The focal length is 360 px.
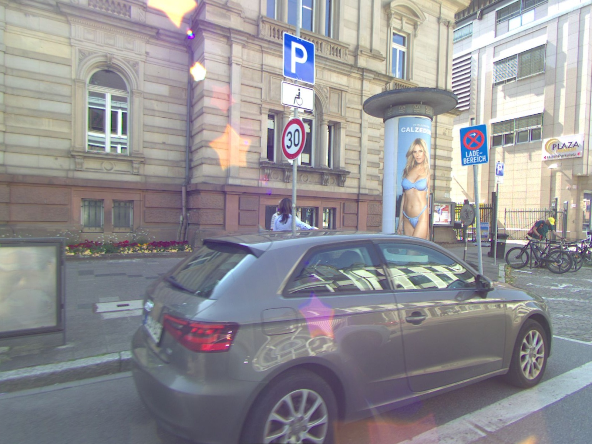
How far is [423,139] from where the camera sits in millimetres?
9446

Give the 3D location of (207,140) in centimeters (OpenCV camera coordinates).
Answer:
(-271, -240, 1103)

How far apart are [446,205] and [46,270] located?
18.0m

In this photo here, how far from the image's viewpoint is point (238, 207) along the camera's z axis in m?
11.7

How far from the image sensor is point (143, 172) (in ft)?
37.2

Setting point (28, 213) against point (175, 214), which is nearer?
point (28, 213)

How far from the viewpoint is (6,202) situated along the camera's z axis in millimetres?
9535

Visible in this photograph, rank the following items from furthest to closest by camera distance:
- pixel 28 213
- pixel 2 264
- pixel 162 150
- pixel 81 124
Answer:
pixel 162 150, pixel 81 124, pixel 28 213, pixel 2 264

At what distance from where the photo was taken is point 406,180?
9.29 metres

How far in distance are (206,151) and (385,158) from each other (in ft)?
17.5

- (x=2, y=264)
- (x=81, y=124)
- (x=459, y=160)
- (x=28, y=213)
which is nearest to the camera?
(x=2, y=264)

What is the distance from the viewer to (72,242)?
10.0 m

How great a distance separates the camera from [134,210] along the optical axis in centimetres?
1124

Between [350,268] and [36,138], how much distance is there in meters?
10.7

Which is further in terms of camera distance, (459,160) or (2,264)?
(459,160)

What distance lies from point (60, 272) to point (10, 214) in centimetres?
762

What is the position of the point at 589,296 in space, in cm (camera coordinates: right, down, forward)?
(614, 150, 775)

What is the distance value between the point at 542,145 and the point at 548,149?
490 mm

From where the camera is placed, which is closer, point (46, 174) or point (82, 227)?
point (46, 174)

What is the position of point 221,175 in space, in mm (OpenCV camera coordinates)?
(-2344, -1388, 11318)

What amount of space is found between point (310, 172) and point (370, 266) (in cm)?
1059

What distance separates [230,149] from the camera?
37.1 feet

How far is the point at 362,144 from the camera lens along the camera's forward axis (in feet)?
46.3
